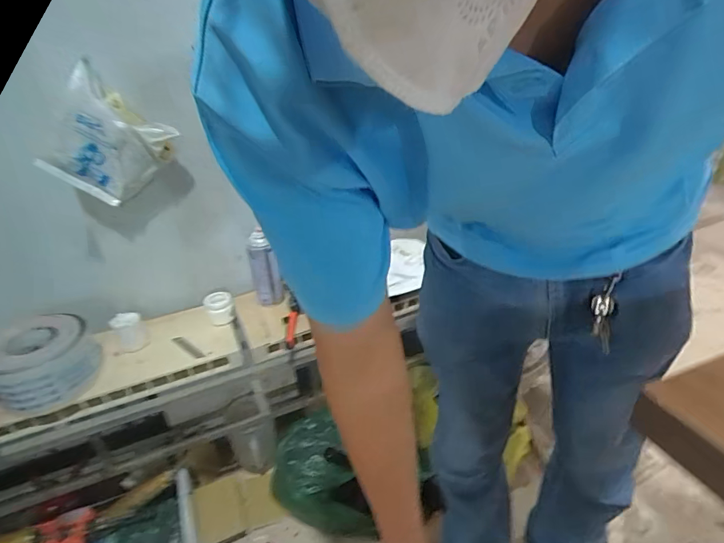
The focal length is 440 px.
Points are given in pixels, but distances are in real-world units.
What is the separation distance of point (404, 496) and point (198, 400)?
36.25 inches

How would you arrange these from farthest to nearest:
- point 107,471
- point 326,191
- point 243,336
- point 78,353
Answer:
point 107,471 > point 243,336 > point 78,353 > point 326,191

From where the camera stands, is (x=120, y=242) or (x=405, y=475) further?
(x=120, y=242)

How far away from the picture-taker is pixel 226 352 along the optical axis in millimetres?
889

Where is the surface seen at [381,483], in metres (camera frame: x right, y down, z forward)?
(0.020, 0.216, 0.445)

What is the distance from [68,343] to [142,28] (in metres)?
0.611

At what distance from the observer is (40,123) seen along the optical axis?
78.0 centimetres

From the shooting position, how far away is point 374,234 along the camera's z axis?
0.339 m

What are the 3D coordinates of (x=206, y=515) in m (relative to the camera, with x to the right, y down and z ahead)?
(-0.366, 0.574, 1.024)

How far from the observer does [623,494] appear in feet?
2.307

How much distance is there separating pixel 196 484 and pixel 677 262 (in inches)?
43.77

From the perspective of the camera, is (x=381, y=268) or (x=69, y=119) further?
(x=69, y=119)

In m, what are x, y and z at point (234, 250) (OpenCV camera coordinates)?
(-0.302, -0.049, 1.031)

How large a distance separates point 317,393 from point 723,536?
3.288 ft

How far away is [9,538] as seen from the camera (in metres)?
0.933

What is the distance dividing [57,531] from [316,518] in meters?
0.546

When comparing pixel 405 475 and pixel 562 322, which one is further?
pixel 562 322

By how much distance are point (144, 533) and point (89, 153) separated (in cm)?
84.7

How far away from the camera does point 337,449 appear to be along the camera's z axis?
1061mm

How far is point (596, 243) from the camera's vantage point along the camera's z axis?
0.522 meters

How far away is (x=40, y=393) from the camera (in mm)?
749

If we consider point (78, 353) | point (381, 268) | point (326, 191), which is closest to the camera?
point (326, 191)

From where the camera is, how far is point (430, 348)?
65.9cm
